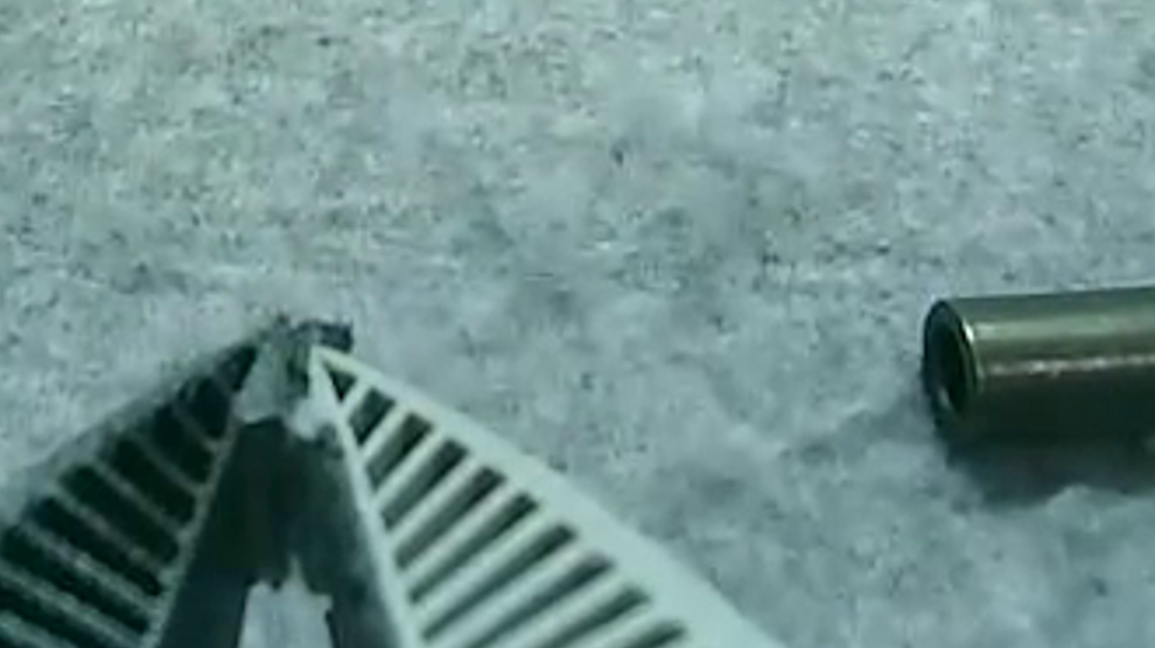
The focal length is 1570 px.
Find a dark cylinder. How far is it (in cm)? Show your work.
Location: (1104, 362)
Endpoints: (1085, 294), (1094, 440)
Apparent size = √((1094 - 1085)² + (440 - 294)²) = 146 px
Actual size ≈ 1.8 cm
Depth = focal length · actual size / apparent size = 1570 · 1.8 / 146 = 19.4 cm
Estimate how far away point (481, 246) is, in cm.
22.3
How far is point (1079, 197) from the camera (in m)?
0.222
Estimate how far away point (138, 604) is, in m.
0.099
